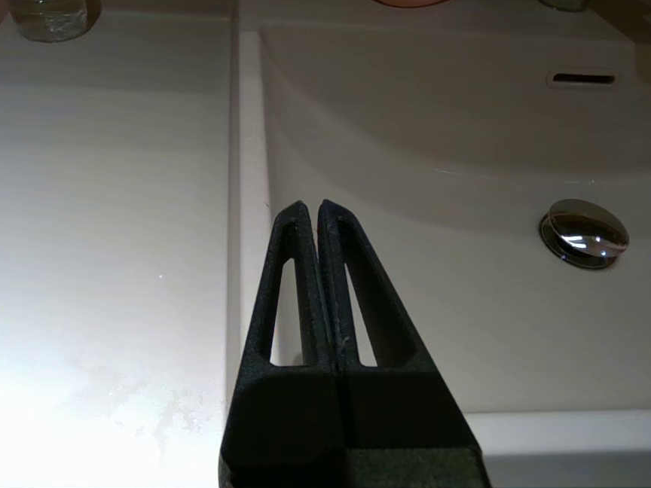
Prompt: Tell me the depth offset from the spot at pixel <131, 181> to the spot at pixel <25, 13>. (Unit: cm) Round it.
Response: About 7 cm

Prompt: Find the depth of the spot at pixel <557, 114>. (Unit: cm) Round it.
Response: About 47 cm

Prompt: Can you measure the spot at pixel <25, 13> to the spot at pixel <131, 181> in cm? Round it.
Response: About 22 cm

